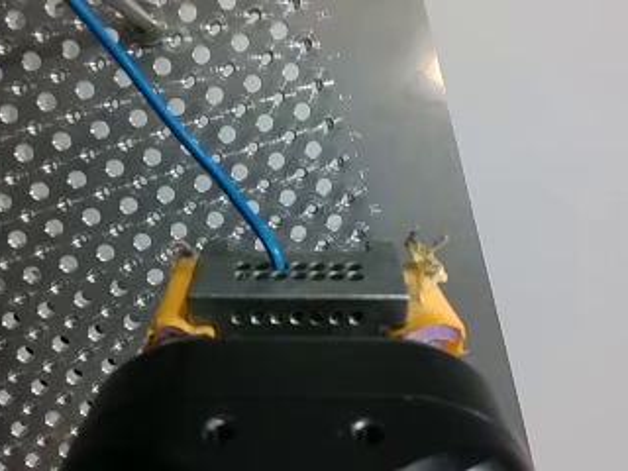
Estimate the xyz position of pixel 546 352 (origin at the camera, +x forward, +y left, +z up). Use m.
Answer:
(0.345, -0.134, -0.068)

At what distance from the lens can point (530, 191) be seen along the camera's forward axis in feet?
1.07

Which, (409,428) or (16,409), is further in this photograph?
(16,409)

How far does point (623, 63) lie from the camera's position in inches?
12.48

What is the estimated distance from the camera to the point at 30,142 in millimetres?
294

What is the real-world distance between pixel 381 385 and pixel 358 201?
0.24 meters

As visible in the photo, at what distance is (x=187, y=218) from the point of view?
0.31 m

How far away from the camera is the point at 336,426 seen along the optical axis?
74 millimetres

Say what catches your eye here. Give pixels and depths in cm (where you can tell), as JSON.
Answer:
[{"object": "blue cable", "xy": [179, 128]}, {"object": "black connector", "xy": [305, 289], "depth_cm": 11.5}]

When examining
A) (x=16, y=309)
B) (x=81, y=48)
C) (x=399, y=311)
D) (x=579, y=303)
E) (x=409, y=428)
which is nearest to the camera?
(x=409, y=428)

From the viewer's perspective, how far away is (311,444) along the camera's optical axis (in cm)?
7.1

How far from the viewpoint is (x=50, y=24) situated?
28.4 centimetres

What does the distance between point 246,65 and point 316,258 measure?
0.20m

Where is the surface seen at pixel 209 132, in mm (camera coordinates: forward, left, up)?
(300, 54, 53)

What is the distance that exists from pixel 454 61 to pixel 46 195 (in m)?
0.22

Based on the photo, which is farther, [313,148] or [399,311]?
[313,148]

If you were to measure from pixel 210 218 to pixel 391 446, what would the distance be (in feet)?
0.81

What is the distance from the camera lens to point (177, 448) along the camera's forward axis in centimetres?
7.0
